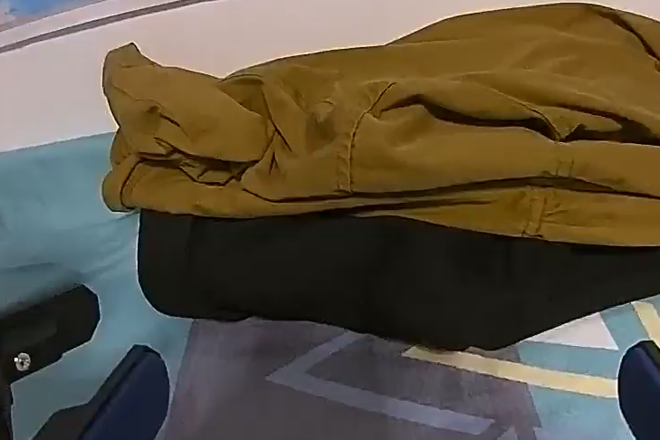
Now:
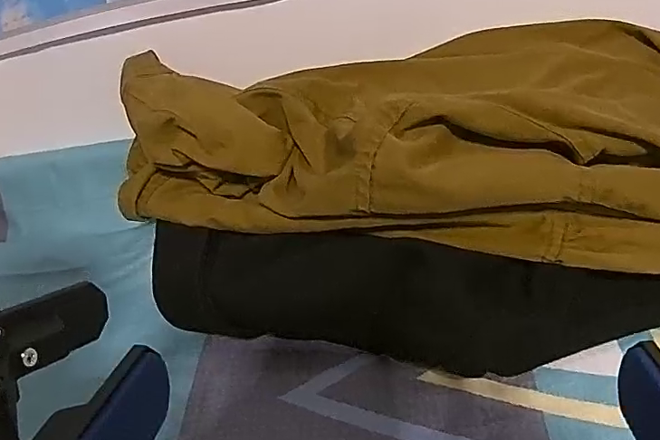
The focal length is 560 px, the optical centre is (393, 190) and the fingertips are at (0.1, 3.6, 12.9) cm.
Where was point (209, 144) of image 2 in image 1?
[192, 131]
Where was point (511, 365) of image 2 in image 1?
[495, 339]
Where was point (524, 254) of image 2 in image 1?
[505, 230]
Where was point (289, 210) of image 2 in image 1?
[272, 193]
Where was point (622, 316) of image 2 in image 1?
[604, 289]
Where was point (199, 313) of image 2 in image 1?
[186, 298]
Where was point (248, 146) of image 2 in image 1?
[230, 132]
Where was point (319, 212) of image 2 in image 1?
[301, 194]
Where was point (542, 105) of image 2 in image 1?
[520, 84]
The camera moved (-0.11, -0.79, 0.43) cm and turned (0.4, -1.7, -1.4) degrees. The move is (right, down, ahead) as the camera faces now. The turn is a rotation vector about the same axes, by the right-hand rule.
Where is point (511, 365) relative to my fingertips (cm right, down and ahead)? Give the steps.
Match in image 1: (495, 339)
Lens distortion: too large to triangulate
Depth ≈ 22.9 cm
Right of the camera ≈ 5.1 cm
Down from the camera ≈ 7.5 cm
From the fingertips = (right, down, depth) - fingertips = (5.1, 7.5, 22.9) - (0.1, 3.6, 12.9) = (5.0, 3.9, 10.0) cm
Between the fingers? no
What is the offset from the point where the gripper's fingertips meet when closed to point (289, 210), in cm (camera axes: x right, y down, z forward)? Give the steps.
Match in image 1: (272, 193)
Lens distortion: small
With the camera's turn undone = (272, 193) rotated by (-0.4, 1.7, 1.4) degrees = (289, 194)
Shift in y = 194 - 210 = -16 px
Pixels from centre = 194 - 190 = 4 px
Depth = (focal length × move down - pixels from centre × move ahead) / shift = (560 × (-0.79) - 4 × 0.43) / (-16) = (-442.4 - 1.72) / (-16) = -444.12 / (-16) = 27.8 cm
Right of the camera = (x - centre x) × depth / focal length = (289 - 393) × 27.8 / 560 = -5.2 cm
Down from the camera = (y - centre y) × depth / focal length = (210 - 190) × 27.8 / 560 = 1.0 cm
From the fingertips = (right, down, depth) - fingertips = (-5.2, 1.0, 27.8) - (0.1, 3.6, 12.9) = (-5.3, -2.6, 14.9) cm
Between the fingers? no
